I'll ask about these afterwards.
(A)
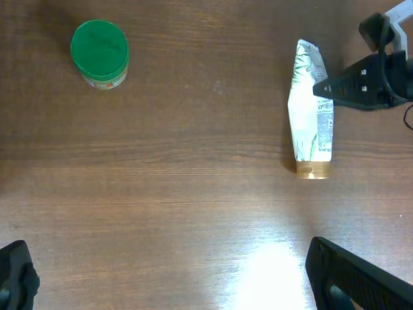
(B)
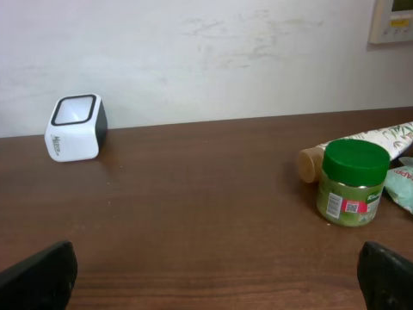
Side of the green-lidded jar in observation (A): left.
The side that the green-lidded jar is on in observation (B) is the right.
